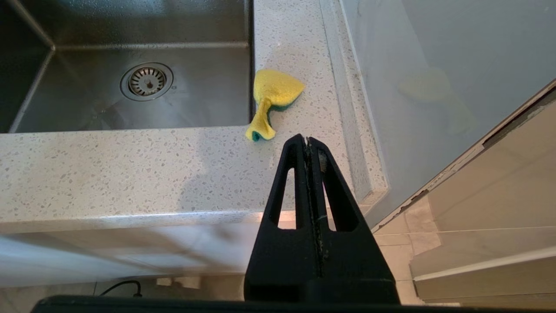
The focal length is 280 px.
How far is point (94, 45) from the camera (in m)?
0.640
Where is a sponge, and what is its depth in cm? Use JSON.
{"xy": [279, 88], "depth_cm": 29.5}
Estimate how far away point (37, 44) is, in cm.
61.1
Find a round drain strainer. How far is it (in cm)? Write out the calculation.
Pixel: (145, 84)
Edge pixels: (120, 87), (172, 76)
Apparent size = sqrt((172 - 120)**2 + (87 - 76)**2) = 53 px
Physical size ~ 11.4 cm
Distance = focal length * physical size / apparent size = 280 * 11.4 / 53 = 60.2 cm
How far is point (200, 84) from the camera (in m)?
0.613
